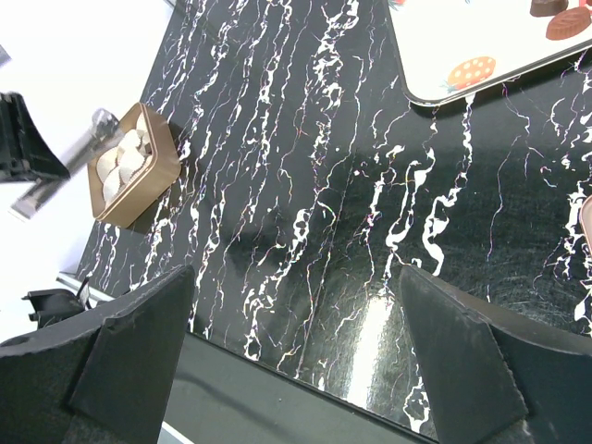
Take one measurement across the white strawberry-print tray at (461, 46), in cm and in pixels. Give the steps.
True size ≈ 18.2 cm
Edge pixels: (399, 53), (573, 53)
Apparent size = 573 - 399 = 174 px
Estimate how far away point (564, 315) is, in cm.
30.1
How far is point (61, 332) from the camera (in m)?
0.08
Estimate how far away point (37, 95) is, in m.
0.72
